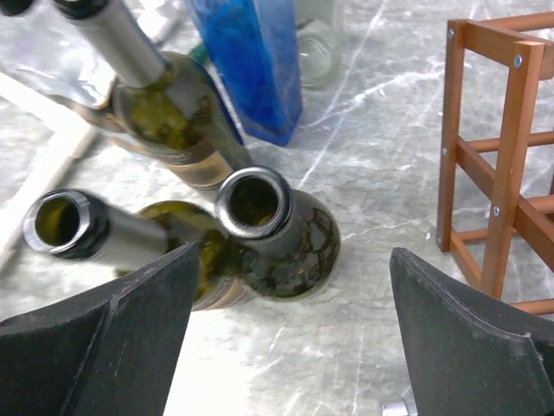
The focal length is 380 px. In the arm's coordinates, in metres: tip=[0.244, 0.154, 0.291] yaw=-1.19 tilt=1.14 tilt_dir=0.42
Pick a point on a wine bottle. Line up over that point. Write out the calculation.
Wine bottle: pixel (80, 230)
Spot straight below the gripper: (310, 272)
Error right in the picture ≈ -0.078 m
Error up in the picture ≈ 0.007 m
Picture right, in the arm's axes = (cos(yaw), sin(yaw)) = (cos(-1.19), sin(-1.19)) = (0.372, -0.928)
Picture up, in the arm's axes = (-sin(yaw), cos(yaw)) = (0.928, 0.372)
Move = error right × picture right + error up × picture up = -0.078 × (0.372, -0.928) + 0.007 × (0.928, 0.372) = (-0.023, 0.075) m
Goal = tip + move = (0.244, 0.154) + (-0.023, 0.075) = (0.221, 0.229) m
Distance to move = √((-0.023)² + 0.075²) = 0.078 m
Already lined up (within 0.02 m)? 0.078 ≥ 0.02, so no
